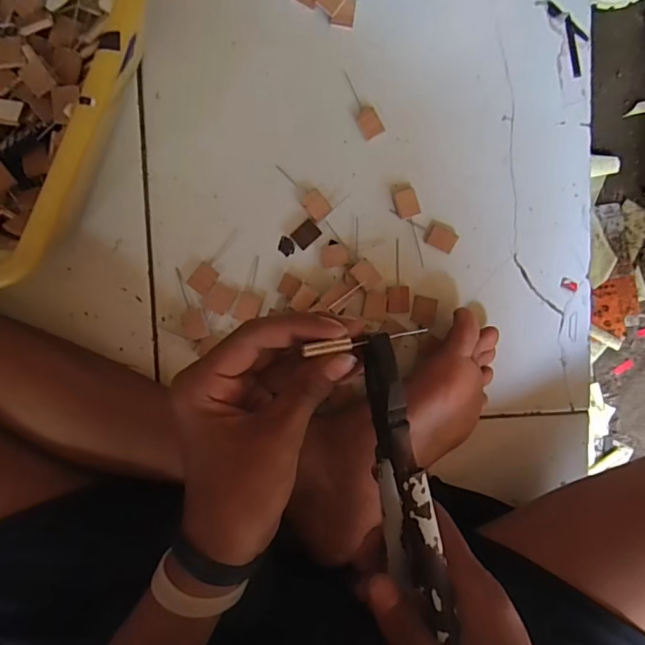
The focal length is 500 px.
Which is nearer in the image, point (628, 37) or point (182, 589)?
point (182, 589)

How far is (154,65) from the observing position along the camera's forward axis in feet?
1.394

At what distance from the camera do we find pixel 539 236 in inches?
18.08

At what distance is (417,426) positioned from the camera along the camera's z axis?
0.406m

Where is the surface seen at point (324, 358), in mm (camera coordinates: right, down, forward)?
(1, 19, 252)

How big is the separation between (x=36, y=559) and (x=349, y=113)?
0.423 m

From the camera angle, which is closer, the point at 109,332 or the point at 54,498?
the point at 54,498

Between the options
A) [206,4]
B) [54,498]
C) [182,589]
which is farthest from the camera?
[206,4]

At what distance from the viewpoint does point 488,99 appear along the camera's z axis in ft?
1.483

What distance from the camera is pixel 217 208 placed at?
434 mm

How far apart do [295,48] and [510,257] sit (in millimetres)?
263

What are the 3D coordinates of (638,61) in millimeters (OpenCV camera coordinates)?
(363, -298, 583)

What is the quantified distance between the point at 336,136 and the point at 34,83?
23.2 centimetres

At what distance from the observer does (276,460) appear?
0.247 m

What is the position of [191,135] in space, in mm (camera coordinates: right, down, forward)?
(-112, -159, 431)

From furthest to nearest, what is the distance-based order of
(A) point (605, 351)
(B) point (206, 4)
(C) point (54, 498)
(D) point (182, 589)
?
(A) point (605, 351) > (B) point (206, 4) > (C) point (54, 498) > (D) point (182, 589)

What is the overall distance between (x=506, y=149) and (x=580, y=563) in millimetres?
350

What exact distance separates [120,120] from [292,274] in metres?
0.192

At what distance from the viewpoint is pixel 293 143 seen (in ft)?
1.442

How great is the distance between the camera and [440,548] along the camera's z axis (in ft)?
0.804

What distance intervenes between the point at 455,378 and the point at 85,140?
0.309 m

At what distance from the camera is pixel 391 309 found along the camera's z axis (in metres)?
0.446

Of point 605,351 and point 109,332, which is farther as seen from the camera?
point 605,351
